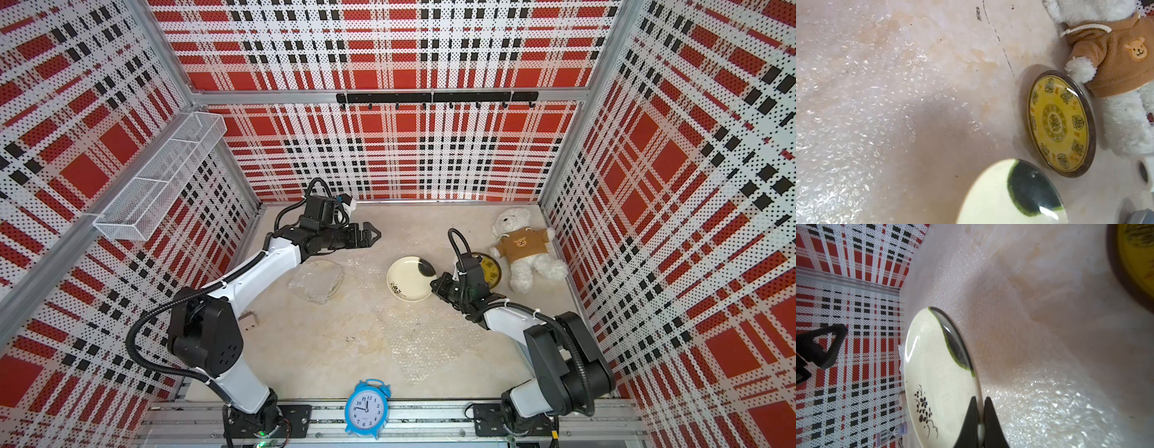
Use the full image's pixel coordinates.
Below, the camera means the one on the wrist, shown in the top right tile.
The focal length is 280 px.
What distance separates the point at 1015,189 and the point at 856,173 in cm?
15.2

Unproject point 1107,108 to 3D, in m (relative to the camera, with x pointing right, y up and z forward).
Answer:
(0.212, 0.008, 0.517)

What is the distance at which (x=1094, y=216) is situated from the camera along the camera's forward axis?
0.482m

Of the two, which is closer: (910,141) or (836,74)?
(836,74)

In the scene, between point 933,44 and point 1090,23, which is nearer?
point 933,44

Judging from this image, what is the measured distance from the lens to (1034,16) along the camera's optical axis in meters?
0.498

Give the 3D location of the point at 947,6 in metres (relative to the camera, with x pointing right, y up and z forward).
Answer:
(-0.040, 0.136, 0.376)

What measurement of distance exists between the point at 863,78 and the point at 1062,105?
1.064ft

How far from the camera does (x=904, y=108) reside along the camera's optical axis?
306 mm

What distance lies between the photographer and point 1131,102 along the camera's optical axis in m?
0.504

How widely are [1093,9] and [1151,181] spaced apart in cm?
28.0

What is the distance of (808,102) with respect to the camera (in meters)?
0.240

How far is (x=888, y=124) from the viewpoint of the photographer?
0.290 m

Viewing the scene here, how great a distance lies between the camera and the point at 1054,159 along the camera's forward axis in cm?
43.9

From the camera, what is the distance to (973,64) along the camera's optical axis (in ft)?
1.266

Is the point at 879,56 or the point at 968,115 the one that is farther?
the point at 968,115

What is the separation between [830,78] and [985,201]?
0.184m
